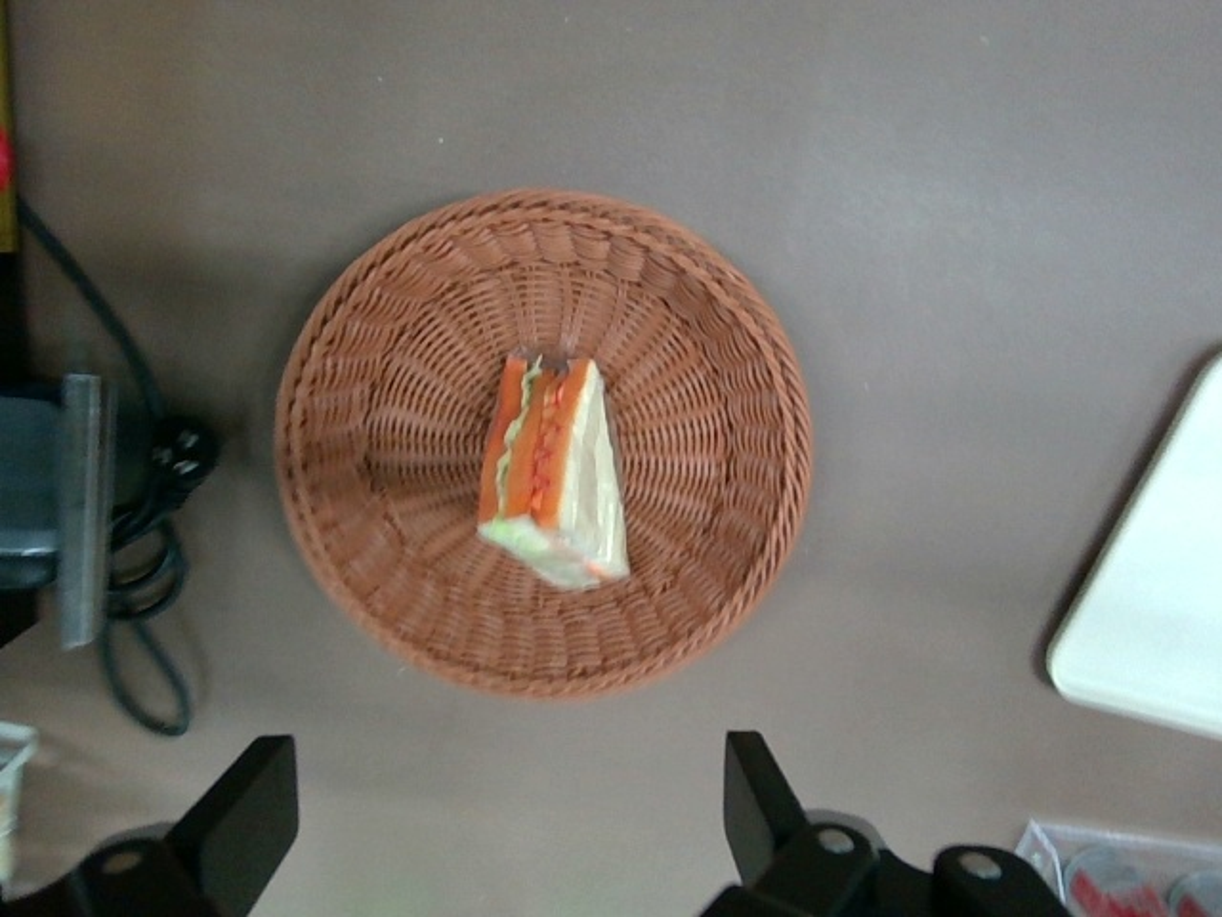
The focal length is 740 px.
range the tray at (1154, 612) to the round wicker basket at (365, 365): 21.6 in
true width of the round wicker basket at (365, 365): 11.3 in
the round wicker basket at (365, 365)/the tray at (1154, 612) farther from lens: the tray
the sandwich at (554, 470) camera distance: 13.8 in
